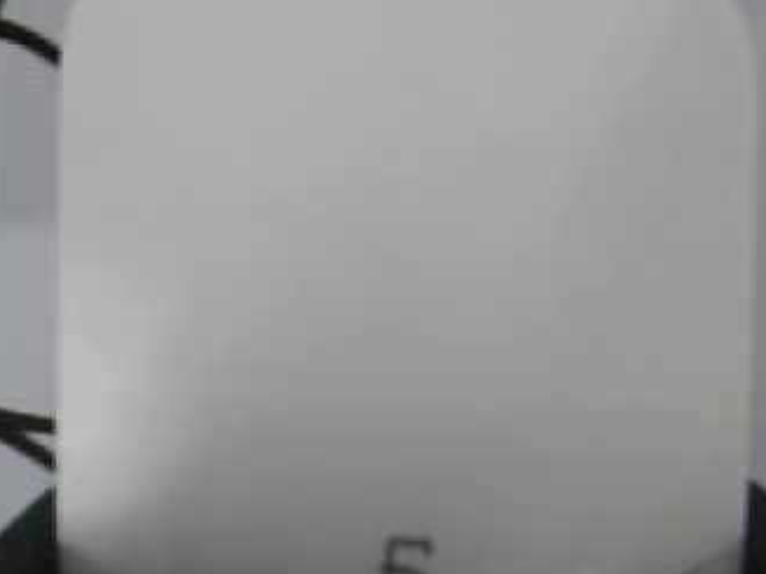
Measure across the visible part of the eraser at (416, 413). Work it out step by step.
Physical size ≈ 6.0 cm
Endpoints: (58, 409), (749, 418)
Size in pixels = √((749 − 58)² + (418 − 409)²) = 691 px
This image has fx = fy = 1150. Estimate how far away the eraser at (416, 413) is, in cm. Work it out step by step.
Distance = focal length × physical size / size in pixels = 1150 × 6.0 / 691 = 10.0 cm
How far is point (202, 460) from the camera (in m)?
0.10
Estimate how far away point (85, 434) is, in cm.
10.0
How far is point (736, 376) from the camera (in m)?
0.10
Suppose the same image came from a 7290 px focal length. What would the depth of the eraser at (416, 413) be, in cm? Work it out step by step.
Distance = focal length × physical size / size in pixels = 7290 × 6.0 / 691 = 63.3 cm
